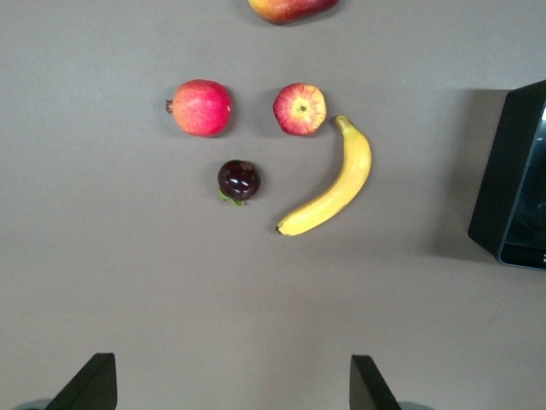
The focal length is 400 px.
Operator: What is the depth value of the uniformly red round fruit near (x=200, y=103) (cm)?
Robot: 51.4 cm
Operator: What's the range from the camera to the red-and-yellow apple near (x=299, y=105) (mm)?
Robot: 515 mm
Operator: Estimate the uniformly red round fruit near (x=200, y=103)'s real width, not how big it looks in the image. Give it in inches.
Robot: 3.0 in
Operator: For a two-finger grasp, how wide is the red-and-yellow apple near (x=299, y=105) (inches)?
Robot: 2.7 in
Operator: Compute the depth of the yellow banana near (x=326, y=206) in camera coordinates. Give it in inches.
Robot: 22.5 in
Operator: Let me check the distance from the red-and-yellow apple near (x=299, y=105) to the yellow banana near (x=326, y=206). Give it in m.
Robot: 0.147 m
